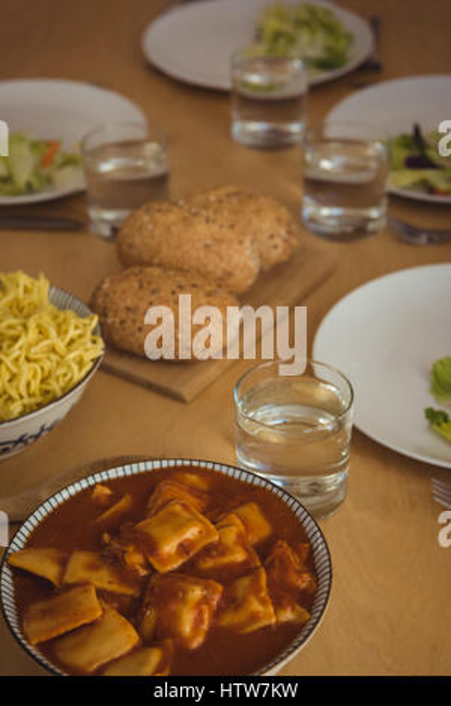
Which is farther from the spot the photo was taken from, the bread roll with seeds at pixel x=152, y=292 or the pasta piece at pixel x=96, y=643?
The bread roll with seeds
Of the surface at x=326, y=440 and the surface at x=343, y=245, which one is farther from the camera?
The surface at x=343, y=245
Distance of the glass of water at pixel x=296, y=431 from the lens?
0.807 m
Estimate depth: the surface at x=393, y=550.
0.817 m
